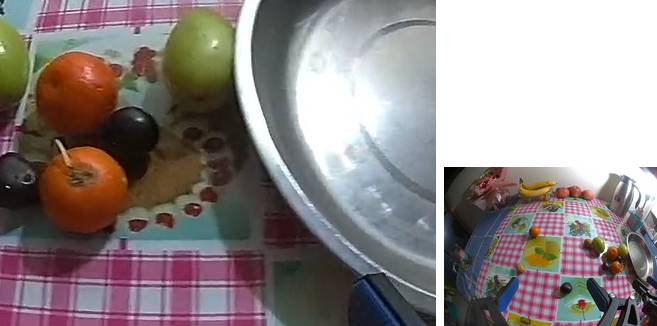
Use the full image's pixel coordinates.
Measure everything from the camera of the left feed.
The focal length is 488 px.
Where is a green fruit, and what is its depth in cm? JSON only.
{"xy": [199, 58], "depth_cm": 21.4}
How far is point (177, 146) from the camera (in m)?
0.226
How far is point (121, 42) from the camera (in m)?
0.260
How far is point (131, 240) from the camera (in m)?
0.209
